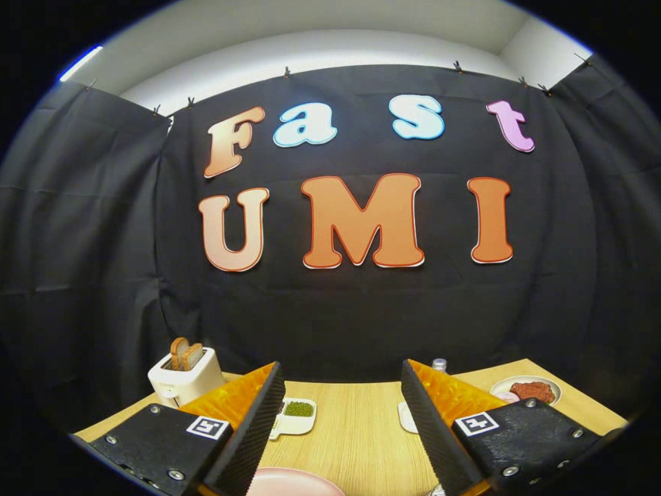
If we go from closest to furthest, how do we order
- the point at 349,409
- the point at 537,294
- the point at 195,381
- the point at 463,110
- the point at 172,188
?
1. the point at 195,381
2. the point at 349,409
3. the point at 537,294
4. the point at 463,110
5. the point at 172,188

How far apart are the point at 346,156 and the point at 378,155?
0.10m

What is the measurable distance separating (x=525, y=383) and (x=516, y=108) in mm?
1108

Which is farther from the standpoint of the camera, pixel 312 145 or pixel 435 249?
pixel 312 145

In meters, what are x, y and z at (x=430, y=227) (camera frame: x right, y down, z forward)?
(0.294, -0.073, 0.692)

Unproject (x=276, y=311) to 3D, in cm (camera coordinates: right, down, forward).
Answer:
(-17.9, 23.7, 77.8)

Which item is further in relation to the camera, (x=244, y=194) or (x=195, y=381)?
(x=244, y=194)

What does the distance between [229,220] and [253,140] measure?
0.36 m

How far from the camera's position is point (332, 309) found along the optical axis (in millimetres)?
742

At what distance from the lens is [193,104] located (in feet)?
2.98

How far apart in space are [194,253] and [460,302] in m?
0.96

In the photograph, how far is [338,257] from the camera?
0.74 meters

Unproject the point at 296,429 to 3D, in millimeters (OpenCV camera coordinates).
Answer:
(-80, 437, 384)

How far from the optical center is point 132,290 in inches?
29.26

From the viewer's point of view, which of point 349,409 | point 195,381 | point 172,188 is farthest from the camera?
point 172,188

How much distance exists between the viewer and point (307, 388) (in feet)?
1.99

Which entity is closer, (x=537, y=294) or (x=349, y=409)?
(x=349, y=409)

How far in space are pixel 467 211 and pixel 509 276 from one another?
0.27 metres

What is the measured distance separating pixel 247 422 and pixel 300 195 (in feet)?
2.48

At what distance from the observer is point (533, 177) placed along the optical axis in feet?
2.03

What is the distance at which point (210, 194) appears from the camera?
2.774 ft

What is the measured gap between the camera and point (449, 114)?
0.68 meters

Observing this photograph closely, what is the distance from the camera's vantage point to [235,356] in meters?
0.81
